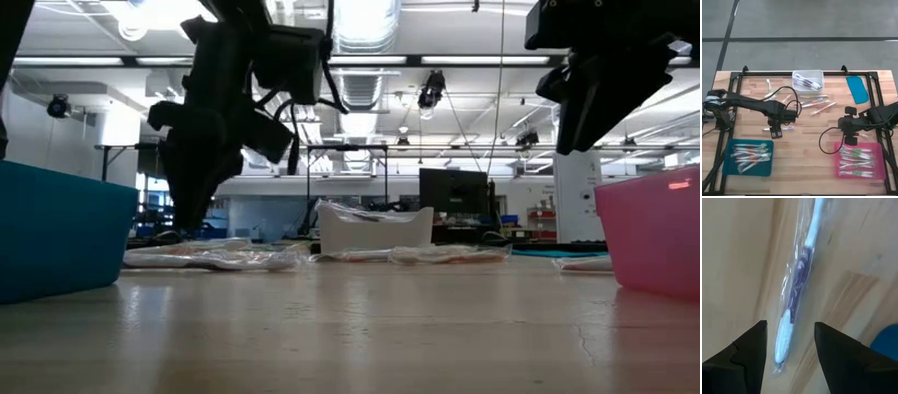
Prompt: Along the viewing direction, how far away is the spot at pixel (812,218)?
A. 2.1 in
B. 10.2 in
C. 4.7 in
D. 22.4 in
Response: C

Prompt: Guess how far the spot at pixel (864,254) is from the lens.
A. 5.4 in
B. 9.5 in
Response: A

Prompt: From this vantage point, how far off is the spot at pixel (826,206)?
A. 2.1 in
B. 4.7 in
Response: B

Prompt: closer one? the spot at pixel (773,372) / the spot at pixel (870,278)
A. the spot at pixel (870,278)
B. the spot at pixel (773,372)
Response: A

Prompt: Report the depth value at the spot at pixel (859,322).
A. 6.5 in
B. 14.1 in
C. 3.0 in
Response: A

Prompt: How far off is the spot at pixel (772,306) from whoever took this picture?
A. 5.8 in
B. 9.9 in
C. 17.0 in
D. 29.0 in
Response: A

